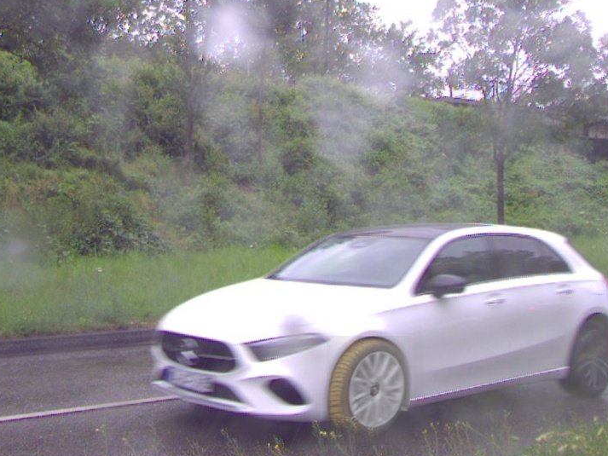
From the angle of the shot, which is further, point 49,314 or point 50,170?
point 50,170

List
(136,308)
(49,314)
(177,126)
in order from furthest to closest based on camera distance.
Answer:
(177,126)
(136,308)
(49,314)

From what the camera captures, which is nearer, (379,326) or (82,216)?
(379,326)

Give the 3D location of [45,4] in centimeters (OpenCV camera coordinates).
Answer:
(-348, -293, 1089)

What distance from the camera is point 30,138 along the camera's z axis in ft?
67.8

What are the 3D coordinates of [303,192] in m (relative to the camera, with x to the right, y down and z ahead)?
(-0.09, -0.96, 23.69)

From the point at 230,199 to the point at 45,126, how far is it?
17.1 ft

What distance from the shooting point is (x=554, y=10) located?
72.4 ft

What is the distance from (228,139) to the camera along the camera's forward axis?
26.6 m

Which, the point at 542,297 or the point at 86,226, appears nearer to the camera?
the point at 542,297

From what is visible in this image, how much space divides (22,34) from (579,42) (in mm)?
14402

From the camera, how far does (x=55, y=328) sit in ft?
32.7

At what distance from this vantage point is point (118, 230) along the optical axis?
17400 millimetres

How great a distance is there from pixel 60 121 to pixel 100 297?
445 inches

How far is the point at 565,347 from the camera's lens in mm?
7676

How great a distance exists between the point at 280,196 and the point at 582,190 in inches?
626

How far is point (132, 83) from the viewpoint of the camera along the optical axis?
24.7 metres

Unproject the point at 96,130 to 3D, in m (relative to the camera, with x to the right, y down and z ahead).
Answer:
(-5.58, -2.51, 22.12)

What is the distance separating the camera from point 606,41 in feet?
70.7

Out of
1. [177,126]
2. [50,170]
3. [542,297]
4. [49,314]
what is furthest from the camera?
[177,126]

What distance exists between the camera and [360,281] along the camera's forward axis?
22.7 ft

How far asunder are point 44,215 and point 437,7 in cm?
1100

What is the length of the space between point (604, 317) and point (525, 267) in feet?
3.15
